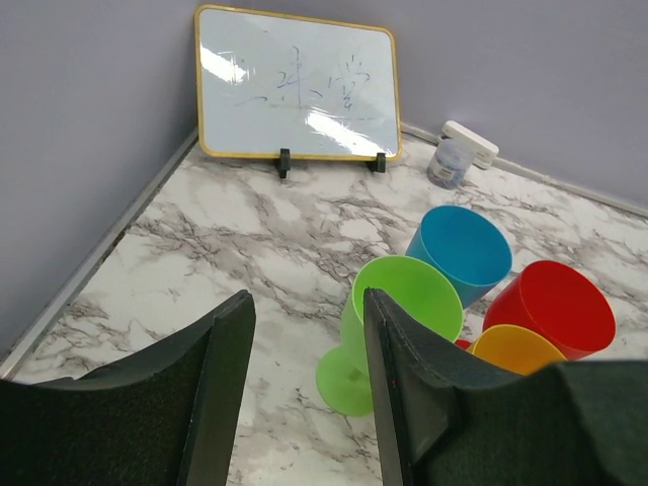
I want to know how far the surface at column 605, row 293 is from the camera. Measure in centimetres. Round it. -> 57 cm
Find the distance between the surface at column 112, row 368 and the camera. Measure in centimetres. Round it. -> 8 cm
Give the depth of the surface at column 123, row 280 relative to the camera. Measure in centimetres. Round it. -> 43 cm
